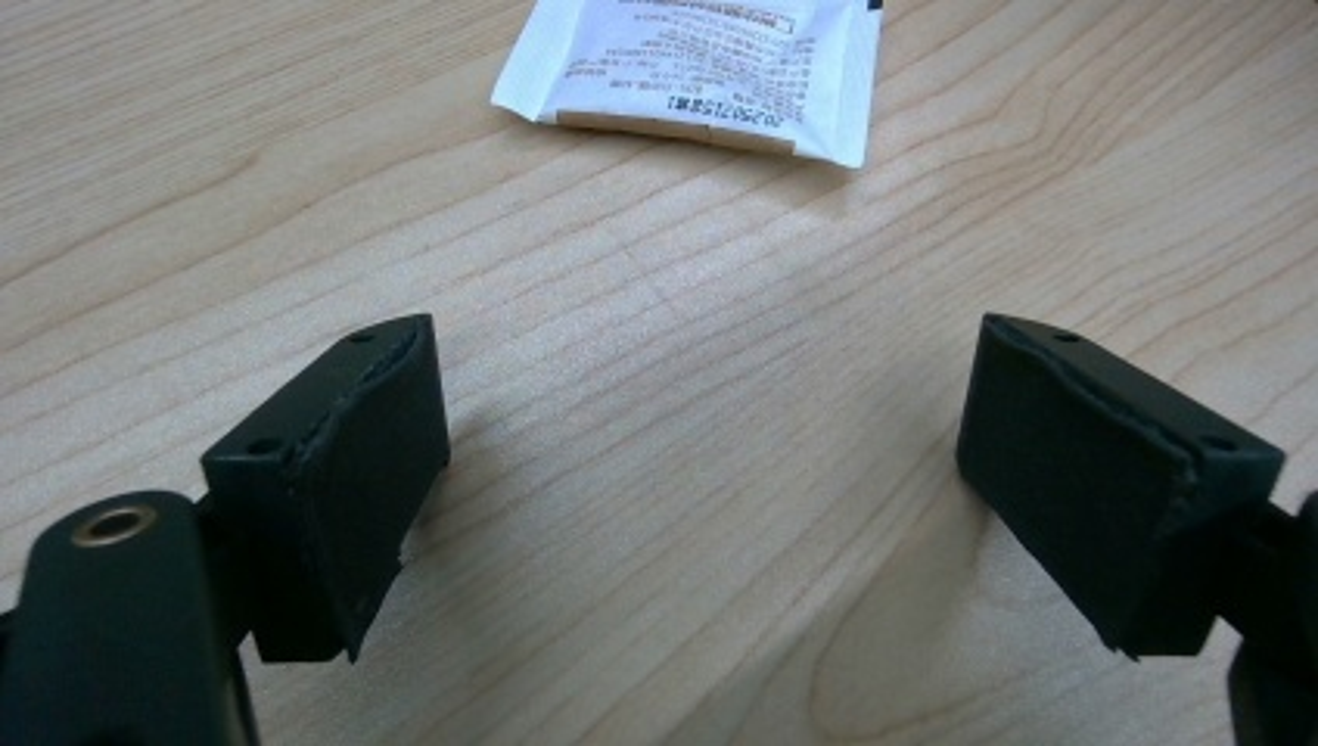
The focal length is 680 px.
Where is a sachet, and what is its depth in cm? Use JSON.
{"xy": [700, 73], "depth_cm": 12.7}
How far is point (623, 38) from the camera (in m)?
0.131
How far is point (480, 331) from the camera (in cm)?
11.1
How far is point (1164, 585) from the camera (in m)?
0.062
